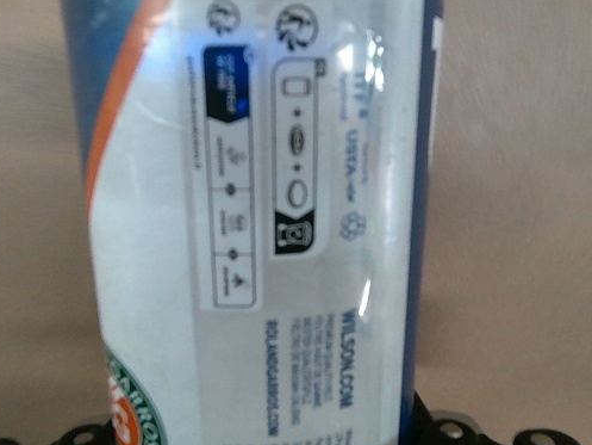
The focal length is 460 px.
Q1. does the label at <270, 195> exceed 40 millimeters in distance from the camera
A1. yes

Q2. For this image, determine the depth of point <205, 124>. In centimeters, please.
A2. 7.2 centimeters

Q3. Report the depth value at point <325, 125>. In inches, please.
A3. 2.9 inches

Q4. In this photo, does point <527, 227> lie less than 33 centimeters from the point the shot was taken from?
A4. yes

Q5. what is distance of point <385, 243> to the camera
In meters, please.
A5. 0.083 meters

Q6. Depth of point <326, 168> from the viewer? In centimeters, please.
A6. 7.6 centimeters

